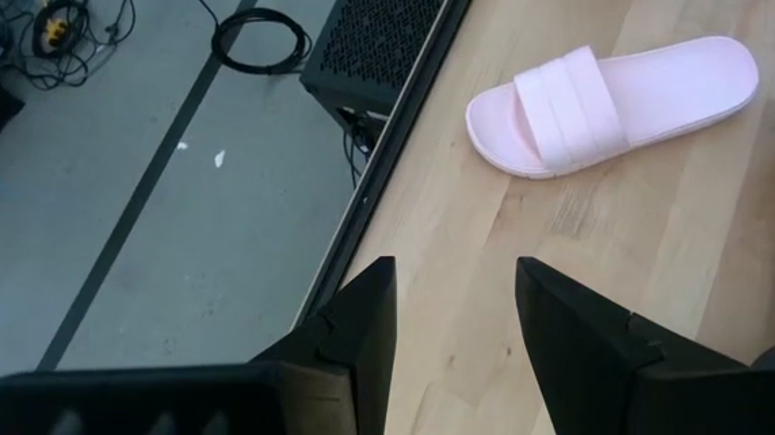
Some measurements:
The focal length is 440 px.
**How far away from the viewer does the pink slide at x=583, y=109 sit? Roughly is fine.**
Approx. 14 in.

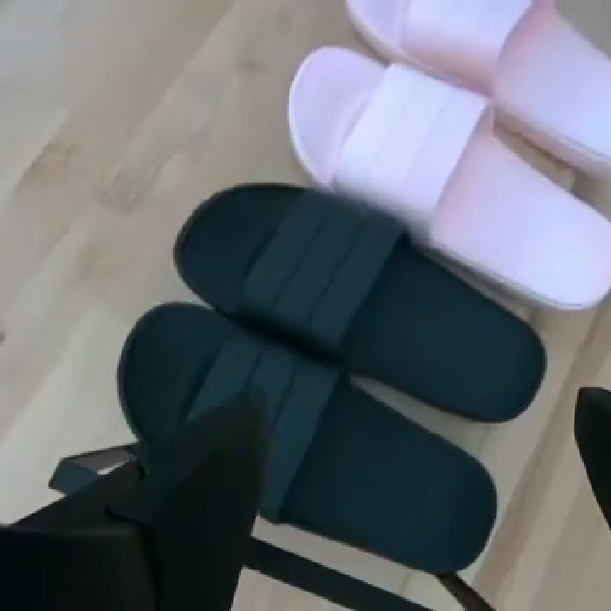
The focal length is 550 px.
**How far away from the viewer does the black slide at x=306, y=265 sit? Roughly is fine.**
Approx. 13 in.

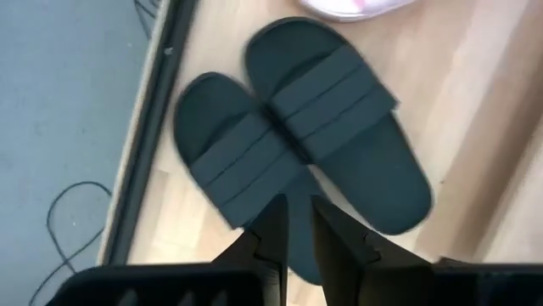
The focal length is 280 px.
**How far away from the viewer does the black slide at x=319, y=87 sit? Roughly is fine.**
Approx. 9 in.

